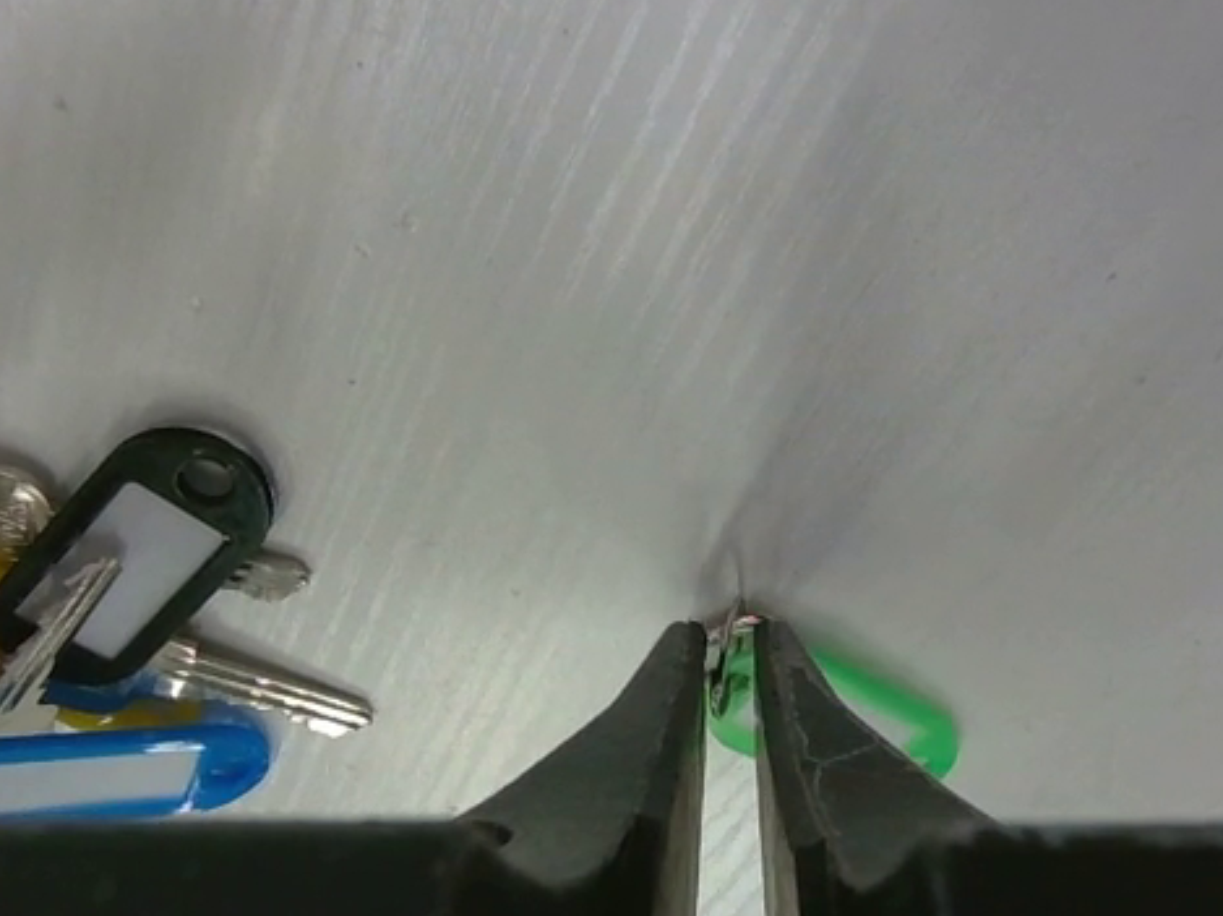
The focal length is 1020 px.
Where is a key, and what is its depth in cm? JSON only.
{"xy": [189, 666], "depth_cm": 15.1}
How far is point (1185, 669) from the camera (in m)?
0.169
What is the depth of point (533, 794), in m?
0.084
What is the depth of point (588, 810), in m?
0.080
